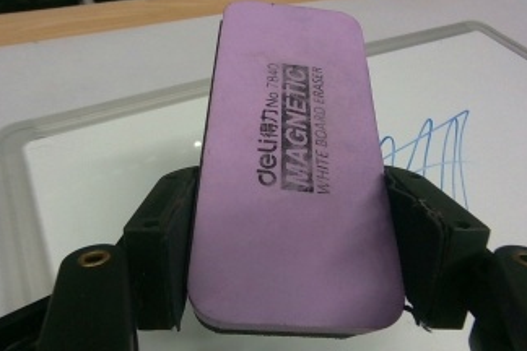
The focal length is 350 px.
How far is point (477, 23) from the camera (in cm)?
36.8
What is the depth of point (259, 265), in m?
0.083
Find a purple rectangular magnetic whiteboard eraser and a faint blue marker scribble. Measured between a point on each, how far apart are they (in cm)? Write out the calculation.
Purple rectangular magnetic whiteboard eraser: pixel (295, 272), depth ≈ 8.3 cm
Faint blue marker scribble: pixel (428, 155), depth ≈ 23.7 cm
Gap across the image ≈ 11.4 cm
Depth gap = 23.7 - 8.3 = 15.4 cm
Straight-line distance = √(gap across the image² + depth gap²) = √(11.4² + 15.4²) = 19.2 cm
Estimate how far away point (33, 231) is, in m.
0.171
